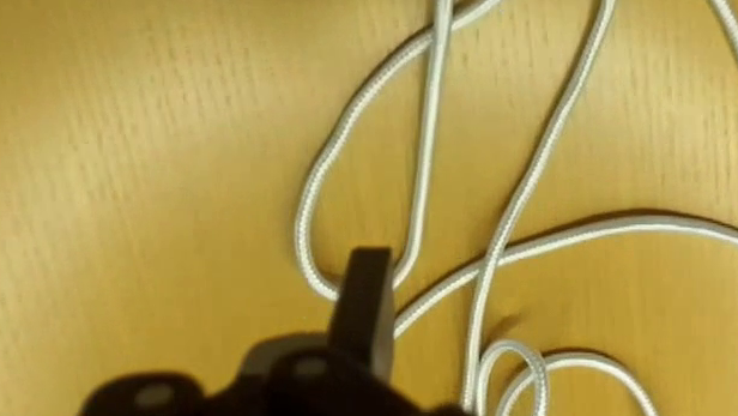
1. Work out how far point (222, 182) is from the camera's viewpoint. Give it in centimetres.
Point (222, 182) sits about 34 centimetres away.
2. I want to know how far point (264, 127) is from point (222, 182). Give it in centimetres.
About 3 centimetres.
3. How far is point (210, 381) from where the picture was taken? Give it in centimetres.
The depth is 38 centimetres.
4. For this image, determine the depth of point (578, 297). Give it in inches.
Point (578, 297) sits about 15 inches away.
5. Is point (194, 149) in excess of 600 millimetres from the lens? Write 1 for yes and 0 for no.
0
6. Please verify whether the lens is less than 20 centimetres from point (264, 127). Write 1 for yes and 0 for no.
0
